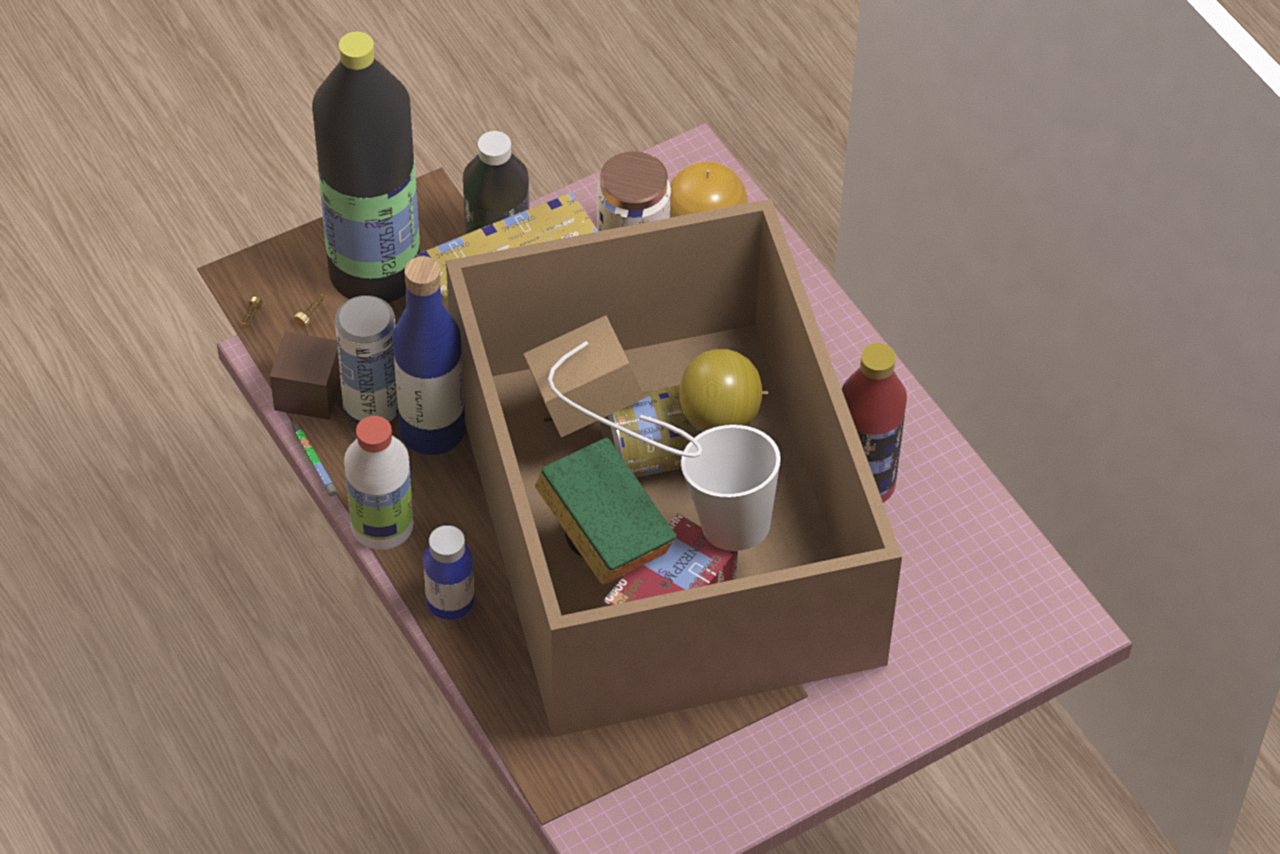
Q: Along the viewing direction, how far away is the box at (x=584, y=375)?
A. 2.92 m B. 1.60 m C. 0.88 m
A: A
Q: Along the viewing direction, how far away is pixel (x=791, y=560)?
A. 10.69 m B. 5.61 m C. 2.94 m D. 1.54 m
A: C
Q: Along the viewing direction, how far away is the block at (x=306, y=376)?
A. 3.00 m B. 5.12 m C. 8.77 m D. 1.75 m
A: A
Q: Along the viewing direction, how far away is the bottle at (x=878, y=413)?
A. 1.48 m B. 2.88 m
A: B
